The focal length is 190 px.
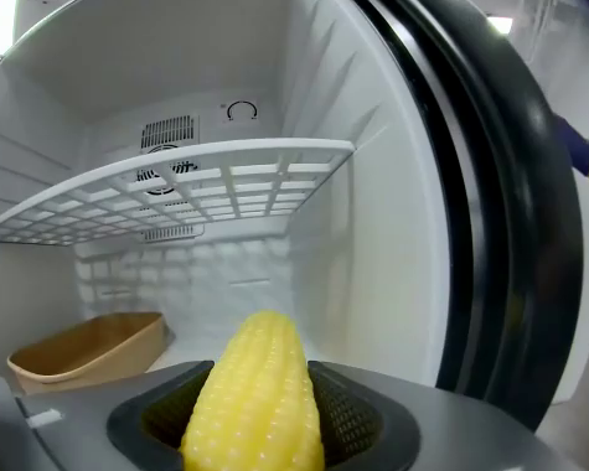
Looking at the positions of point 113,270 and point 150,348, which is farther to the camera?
point 113,270

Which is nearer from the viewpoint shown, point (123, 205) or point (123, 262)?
point (123, 205)

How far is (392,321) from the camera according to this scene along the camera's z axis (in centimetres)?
7.9

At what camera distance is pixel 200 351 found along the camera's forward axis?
0.182 m

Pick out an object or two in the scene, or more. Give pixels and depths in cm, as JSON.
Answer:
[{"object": "corn", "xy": [251, 430], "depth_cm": 4.3}]

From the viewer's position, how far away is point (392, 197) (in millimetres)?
81

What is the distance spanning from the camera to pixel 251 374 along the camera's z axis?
0.066m

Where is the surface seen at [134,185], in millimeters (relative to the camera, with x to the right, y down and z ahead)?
(-102, -37, 96)

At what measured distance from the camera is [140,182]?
9.7 centimetres

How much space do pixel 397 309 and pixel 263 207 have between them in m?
0.162

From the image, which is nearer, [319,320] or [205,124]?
[319,320]

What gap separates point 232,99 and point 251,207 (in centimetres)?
21.5

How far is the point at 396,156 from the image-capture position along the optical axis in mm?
77

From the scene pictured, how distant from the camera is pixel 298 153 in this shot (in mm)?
100

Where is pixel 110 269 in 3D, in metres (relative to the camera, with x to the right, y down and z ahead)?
(-0.275, 0.042, 0.198)

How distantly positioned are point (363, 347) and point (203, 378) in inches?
3.65

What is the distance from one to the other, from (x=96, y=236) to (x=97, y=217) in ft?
0.354

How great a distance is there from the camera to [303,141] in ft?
0.315
